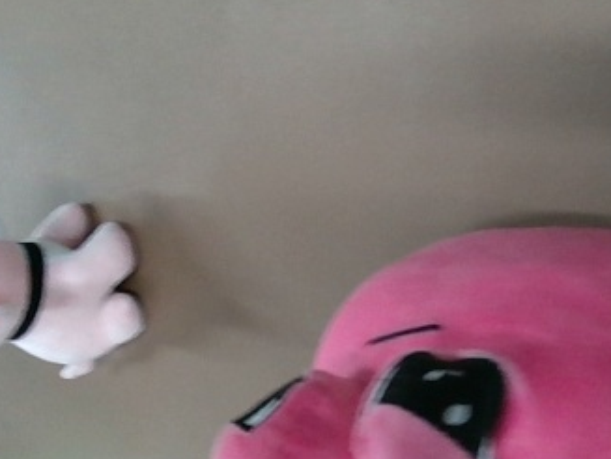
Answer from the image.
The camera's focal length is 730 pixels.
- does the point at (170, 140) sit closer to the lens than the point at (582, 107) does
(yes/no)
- no
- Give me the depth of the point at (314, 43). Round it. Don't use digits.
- sixteen inches
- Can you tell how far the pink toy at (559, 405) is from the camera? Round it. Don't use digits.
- eight inches
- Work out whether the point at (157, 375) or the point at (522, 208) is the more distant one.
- the point at (157, 375)
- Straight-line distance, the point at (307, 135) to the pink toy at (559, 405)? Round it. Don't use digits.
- ten inches
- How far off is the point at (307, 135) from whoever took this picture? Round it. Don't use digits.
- seventeen inches
